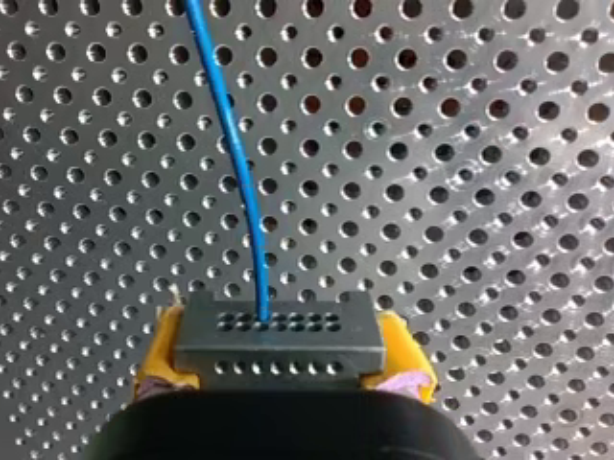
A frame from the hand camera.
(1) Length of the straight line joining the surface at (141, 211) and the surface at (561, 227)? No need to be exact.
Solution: about 204 mm
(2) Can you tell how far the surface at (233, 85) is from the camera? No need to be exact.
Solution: about 264 mm
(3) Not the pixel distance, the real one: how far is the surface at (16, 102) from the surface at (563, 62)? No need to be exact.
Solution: about 250 mm
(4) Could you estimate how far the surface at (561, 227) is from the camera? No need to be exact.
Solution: about 275 mm
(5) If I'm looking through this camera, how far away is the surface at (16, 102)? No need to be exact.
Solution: about 279 mm
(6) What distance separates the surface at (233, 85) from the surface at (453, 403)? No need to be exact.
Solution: about 209 mm
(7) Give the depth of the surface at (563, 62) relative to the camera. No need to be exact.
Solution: about 250 mm
